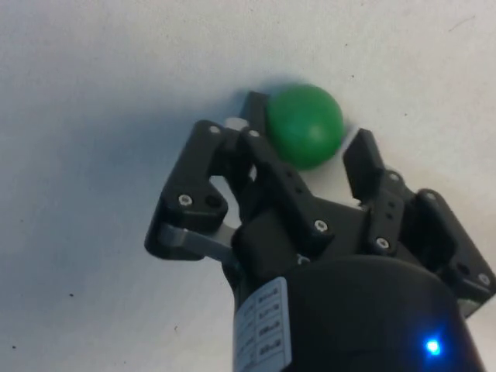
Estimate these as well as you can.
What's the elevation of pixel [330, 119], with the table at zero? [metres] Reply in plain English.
Pixel [330, 119] is 0.035 metres above the table.

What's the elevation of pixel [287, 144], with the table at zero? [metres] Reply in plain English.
Pixel [287, 144] is 0.042 metres above the table.

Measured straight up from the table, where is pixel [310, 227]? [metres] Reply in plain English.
Relative to the table, the height of pixel [310, 227] is 0.126 metres.

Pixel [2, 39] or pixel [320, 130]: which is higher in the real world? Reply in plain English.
Of pixel [2, 39] and pixel [320, 130], pixel [320, 130] is higher.

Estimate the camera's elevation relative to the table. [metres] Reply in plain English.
The camera is 0.227 metres above the table.

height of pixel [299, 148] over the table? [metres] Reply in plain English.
Pixel [299, 148] is 0.044 metres above the table.

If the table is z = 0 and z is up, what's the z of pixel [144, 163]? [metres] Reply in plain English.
Relative to the table, the height of pixel [144, 163] is 0.000 metres.

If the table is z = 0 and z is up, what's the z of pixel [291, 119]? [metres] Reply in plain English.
Pixel [291, 119] is 0.037 metres above the table.

